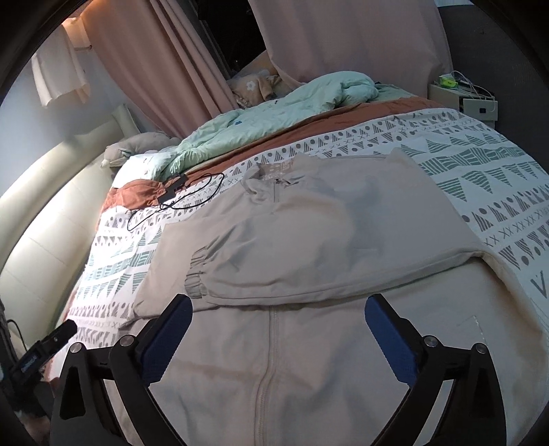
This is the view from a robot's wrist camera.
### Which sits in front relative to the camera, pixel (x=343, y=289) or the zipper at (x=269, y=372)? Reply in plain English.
Weighing pixel (x=343, y=289) against the zipper at (x=269, y=372) for camera distance, the nearer is the zipper at (x=269, y=372).

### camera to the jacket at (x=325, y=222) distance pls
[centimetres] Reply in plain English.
The jacket at (x=325, y=222) appears at a camera distance of 32.0 cm.

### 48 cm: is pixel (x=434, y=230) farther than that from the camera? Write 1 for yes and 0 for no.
0

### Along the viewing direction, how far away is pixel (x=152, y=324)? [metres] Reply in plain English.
The estimated depth of pixel (x=152, y=324) from the camera is 0.077 m.

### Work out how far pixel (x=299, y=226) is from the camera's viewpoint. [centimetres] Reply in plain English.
Pixel (x=299, y=226) sits 34.9 cm from the camera.

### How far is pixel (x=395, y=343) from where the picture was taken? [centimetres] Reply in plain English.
The camera is separated from pixel (x=395, y=343) by 6.9 cm.

